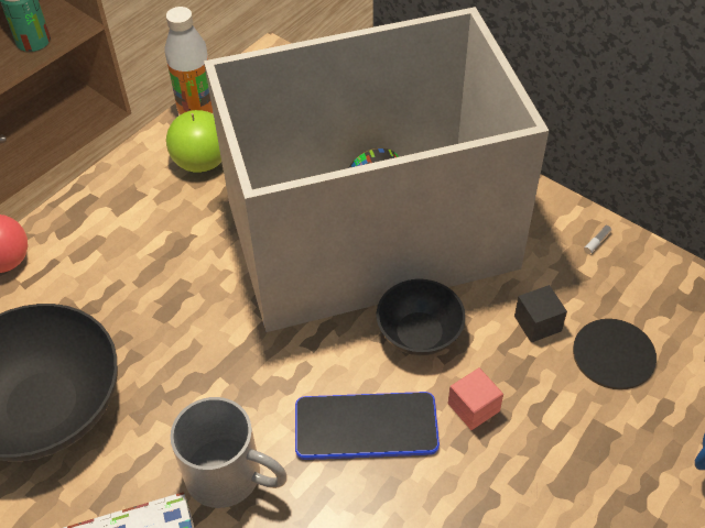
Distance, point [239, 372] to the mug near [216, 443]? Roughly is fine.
~9 cm
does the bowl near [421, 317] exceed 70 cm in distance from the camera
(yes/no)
Yes
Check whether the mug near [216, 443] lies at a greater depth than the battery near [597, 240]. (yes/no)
No
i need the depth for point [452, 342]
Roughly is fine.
~100 cm
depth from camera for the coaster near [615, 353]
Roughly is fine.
~102 cm
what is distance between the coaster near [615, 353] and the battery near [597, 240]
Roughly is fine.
~15 cm
